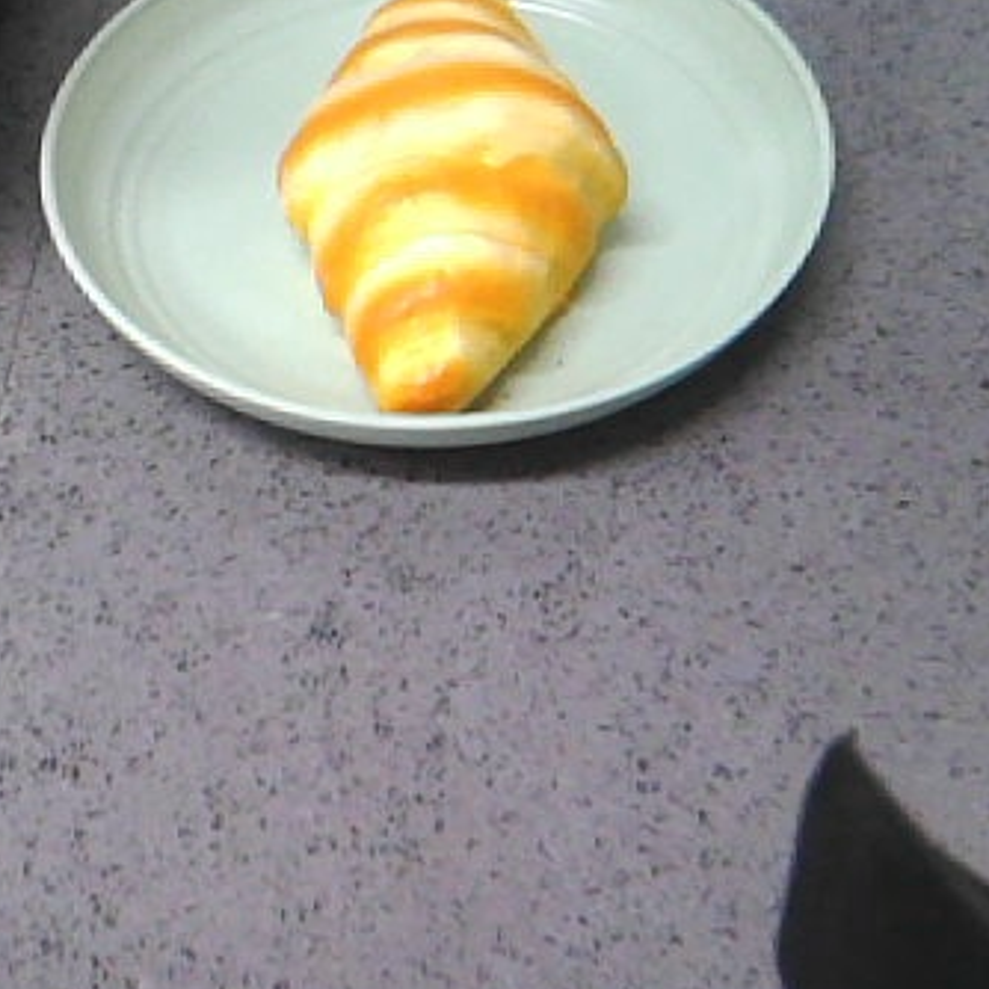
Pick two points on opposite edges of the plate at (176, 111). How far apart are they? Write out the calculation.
True size ~ 19.1 cm
Opposite edges: (42, 176), (830, 176)
Apparent size = 830 - 42 = 788 px
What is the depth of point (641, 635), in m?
0.309
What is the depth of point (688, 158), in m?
0.386
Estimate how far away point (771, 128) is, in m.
0.373
